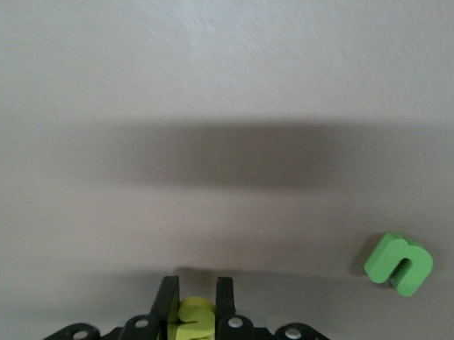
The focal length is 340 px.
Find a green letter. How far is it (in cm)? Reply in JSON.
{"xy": [399, 263], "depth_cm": 16.0}
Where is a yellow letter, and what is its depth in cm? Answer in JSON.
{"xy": [195, 327], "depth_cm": 14.8}
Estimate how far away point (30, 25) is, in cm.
14.6
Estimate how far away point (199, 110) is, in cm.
14.9
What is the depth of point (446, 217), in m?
0.152
